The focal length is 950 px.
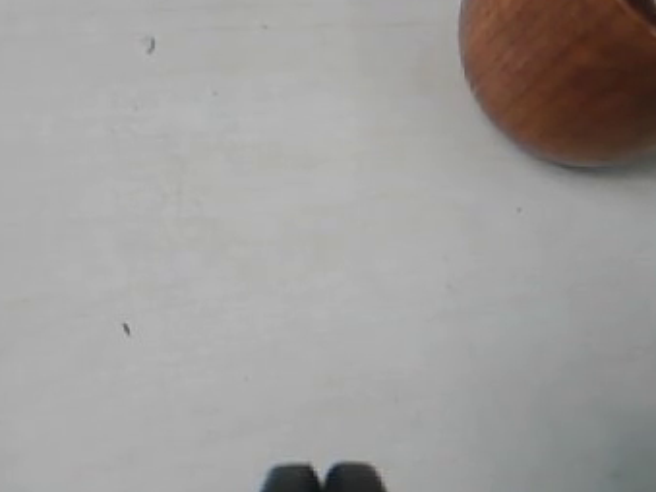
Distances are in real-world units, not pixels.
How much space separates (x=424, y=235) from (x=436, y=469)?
6.5 centimetres

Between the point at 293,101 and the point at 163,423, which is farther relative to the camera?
the point at 293,101

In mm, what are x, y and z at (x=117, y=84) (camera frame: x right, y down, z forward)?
(-57, -43, 257)

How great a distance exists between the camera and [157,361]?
24.1 centimetres

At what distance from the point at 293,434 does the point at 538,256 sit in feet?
0.29

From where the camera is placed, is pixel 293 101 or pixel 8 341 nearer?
pixel 8 341

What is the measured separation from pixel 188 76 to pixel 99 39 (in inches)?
1.00

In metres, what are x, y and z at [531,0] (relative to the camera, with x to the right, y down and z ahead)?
(0.048, -0.058, 0.232)

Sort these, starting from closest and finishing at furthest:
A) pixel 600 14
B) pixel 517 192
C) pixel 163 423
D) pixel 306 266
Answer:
pixel 600 14 < pixel 163 423 < pixel 306 266 < pixel 517 192

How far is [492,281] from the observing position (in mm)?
270

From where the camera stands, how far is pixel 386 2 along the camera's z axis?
0.28 metres

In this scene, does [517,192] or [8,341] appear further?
[517,192]

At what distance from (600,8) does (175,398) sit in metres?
0.14

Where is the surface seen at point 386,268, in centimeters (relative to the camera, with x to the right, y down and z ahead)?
(1.6, 0.6, 26.3)

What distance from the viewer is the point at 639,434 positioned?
26.9 centimetres

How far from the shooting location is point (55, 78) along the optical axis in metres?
0.25

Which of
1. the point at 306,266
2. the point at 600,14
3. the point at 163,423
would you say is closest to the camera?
the point at 600,14

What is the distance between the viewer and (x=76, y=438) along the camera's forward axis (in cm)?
23.1

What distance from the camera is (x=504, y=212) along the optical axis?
0.28 meters

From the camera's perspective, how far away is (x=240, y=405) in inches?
9.58

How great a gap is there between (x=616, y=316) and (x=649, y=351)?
0.01m

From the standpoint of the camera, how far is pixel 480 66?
260 millimetres

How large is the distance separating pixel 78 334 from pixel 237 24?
0.321 feet
